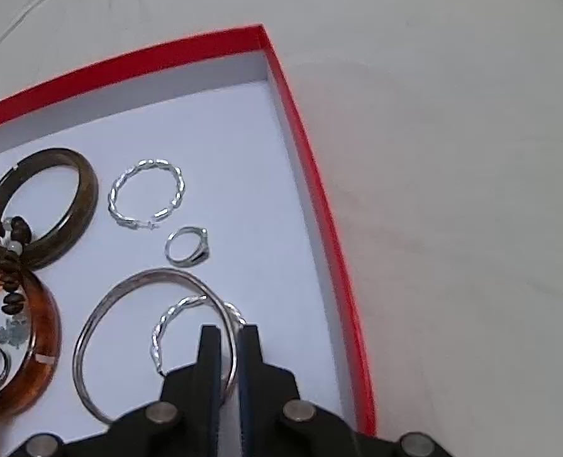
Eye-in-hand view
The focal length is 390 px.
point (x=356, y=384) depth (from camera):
10.3 cm
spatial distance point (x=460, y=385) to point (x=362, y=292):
5.3 cm
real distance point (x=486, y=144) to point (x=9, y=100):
27.7 cm
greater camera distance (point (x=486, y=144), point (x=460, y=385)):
point (x=486, y=144)
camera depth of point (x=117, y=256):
16.1 cm
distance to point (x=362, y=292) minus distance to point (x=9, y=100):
-3.9 cm
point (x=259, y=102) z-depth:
20.5 cm
